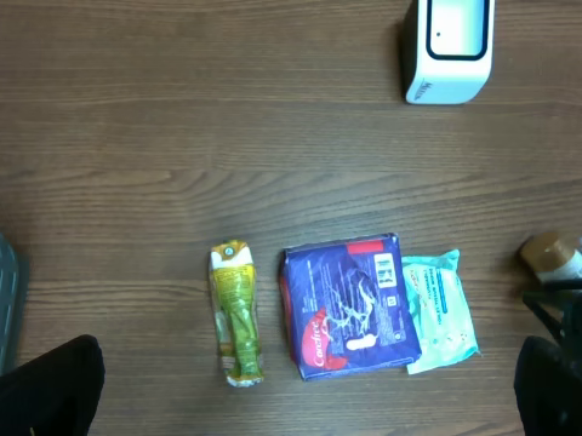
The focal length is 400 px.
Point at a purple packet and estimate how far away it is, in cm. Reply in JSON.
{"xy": [347, 316], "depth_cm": 37.7}
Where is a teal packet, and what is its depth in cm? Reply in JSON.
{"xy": [439, 309], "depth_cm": 41.5}
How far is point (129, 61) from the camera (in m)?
0.47
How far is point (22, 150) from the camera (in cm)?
43.6
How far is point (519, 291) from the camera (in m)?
0.46
